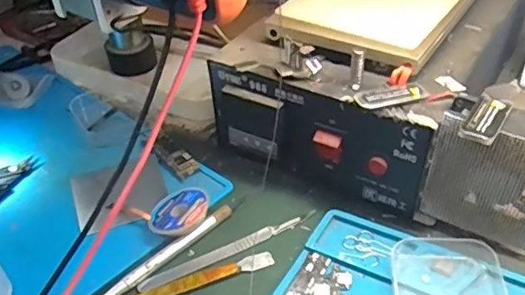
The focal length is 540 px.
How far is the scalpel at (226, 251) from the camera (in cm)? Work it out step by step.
Endpoints: (137, 289), (315, 212)
True span ≈ 13.1 cm
Span in pixels = √((315 - 137)² + (289 - 212)²) = 194 px
Distance from the camera = focal length · true span / span in pixels = 540 · 13.1 / 194 = 36.5 cm
